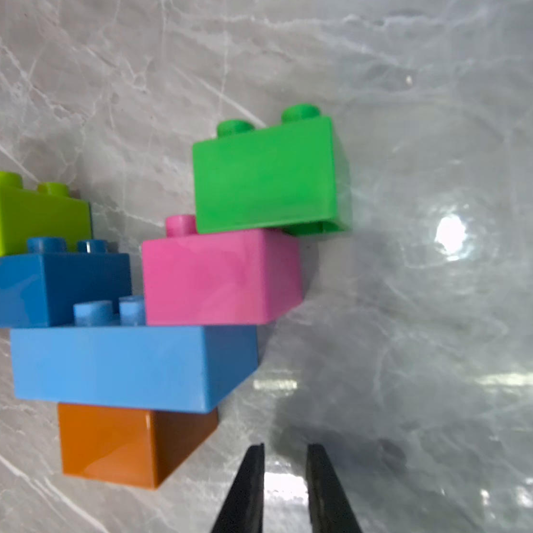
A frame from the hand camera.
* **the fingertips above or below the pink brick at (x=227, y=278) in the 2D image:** Below.
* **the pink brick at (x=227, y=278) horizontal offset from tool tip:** Left: 0.014 meters.
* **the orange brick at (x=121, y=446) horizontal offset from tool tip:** Left: 0.043 meters.
